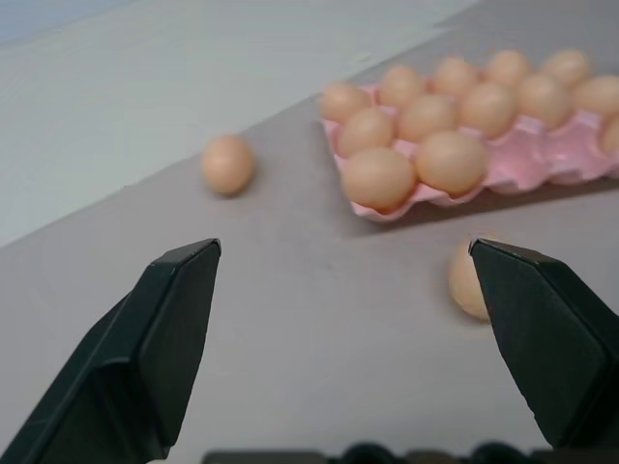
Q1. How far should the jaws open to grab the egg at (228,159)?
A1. about 4 centimeters

